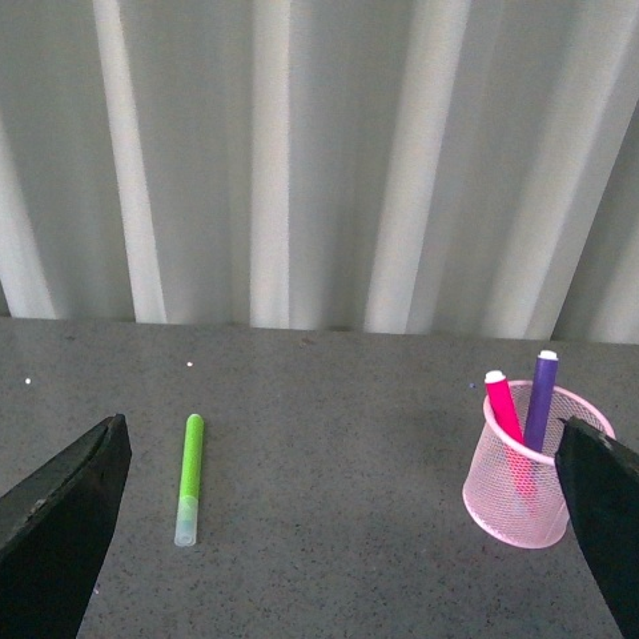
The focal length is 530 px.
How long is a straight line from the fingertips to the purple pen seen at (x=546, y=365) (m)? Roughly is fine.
0.35 m
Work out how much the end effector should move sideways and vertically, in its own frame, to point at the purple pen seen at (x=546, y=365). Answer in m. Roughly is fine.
0.18 m to the right, 0.15 m down
